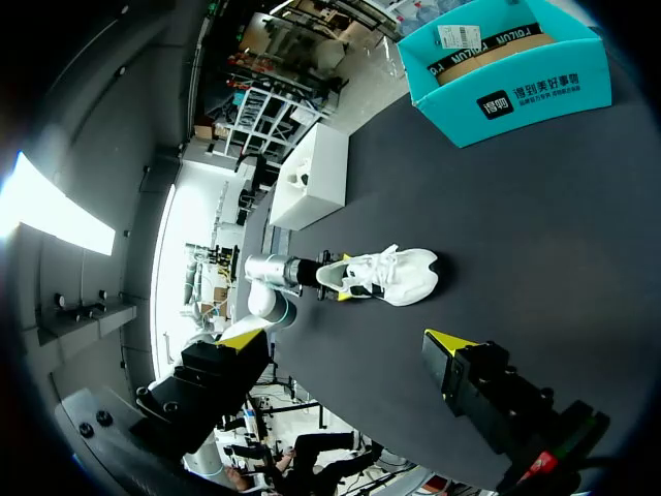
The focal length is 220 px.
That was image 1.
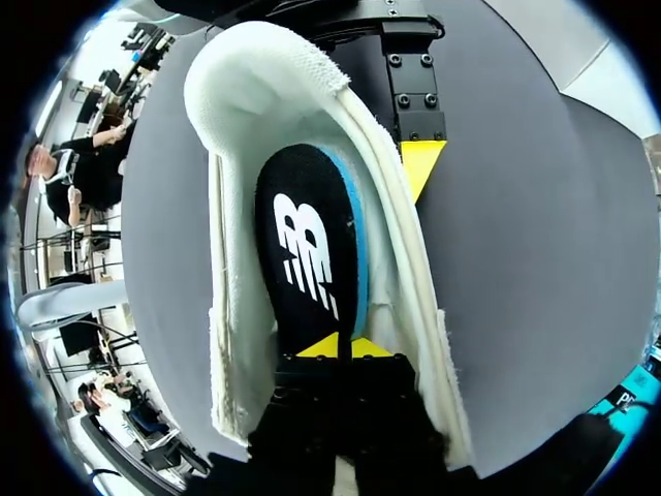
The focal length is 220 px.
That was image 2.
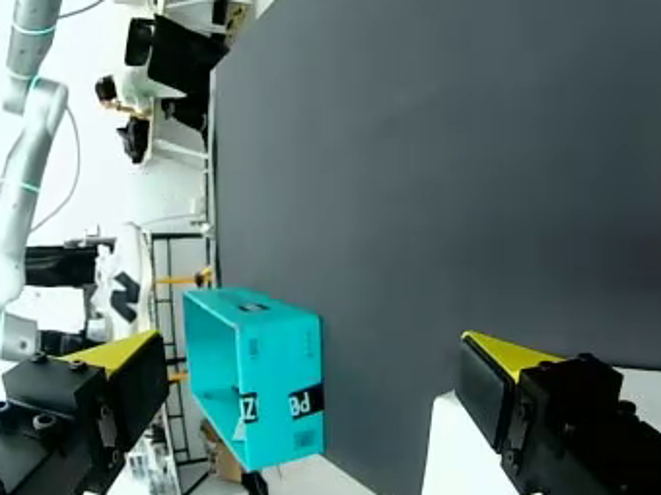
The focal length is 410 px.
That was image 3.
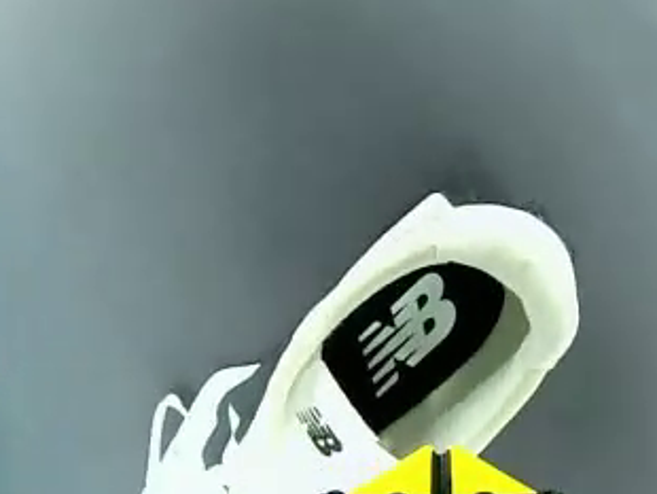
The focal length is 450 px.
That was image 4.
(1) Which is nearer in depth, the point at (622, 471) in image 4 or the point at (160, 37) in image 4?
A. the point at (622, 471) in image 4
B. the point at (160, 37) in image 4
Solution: A. the point at (622, 471) in image 4
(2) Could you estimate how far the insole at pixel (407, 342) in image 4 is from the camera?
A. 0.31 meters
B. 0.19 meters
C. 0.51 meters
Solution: B. 0.19 meters
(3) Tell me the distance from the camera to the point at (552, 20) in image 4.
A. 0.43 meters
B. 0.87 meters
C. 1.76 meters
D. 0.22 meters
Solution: D. 0.22 meters
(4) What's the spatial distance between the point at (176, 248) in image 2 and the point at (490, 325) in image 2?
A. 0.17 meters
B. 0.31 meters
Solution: B. 0.31 meters
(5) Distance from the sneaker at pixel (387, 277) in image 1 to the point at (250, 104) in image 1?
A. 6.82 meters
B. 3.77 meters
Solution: B. 3.77 meters
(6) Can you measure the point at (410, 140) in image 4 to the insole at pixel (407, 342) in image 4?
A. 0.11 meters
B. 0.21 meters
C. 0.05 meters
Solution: A. 0.11 meters
